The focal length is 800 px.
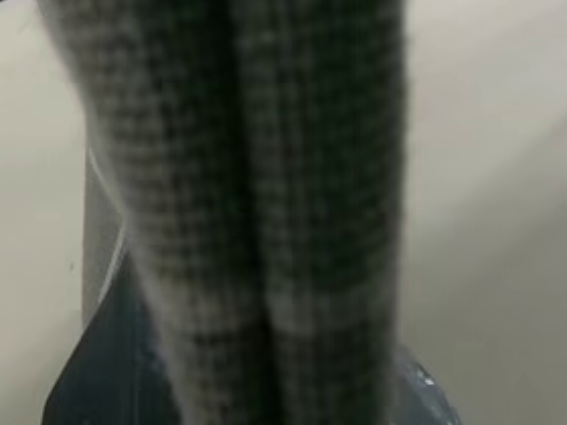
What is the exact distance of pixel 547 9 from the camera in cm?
38.2

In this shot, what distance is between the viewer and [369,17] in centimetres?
5.1

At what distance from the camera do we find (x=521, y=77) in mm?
331

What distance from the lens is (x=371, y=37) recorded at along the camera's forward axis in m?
0.05

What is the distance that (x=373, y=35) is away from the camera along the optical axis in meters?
0.05

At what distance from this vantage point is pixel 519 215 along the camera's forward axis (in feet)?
0.83
